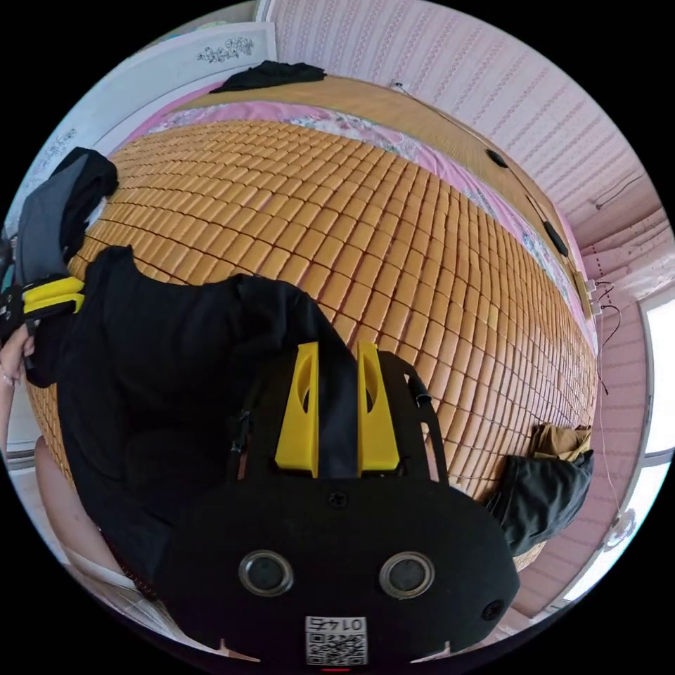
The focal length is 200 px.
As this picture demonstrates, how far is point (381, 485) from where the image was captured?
4.6 cm

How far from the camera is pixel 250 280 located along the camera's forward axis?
17.4cm
